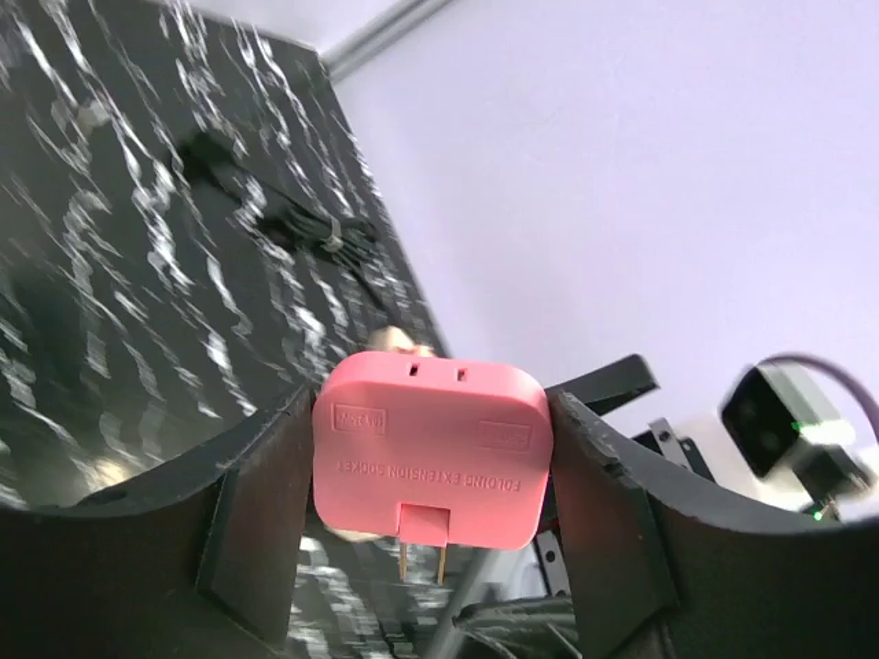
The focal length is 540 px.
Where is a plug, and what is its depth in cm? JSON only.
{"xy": [434, 445], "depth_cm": 13.5}
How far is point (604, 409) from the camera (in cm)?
27.9
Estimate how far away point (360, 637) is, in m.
0.490
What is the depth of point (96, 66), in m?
0.442
